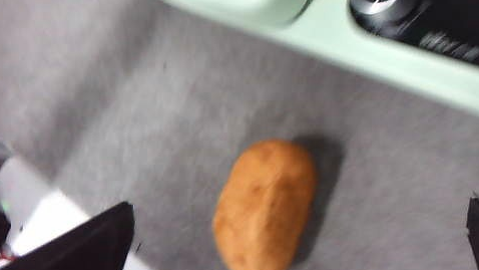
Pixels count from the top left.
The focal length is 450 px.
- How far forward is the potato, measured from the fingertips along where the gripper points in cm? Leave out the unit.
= 13.0
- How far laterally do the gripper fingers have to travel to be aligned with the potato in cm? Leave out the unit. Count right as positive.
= -2.1
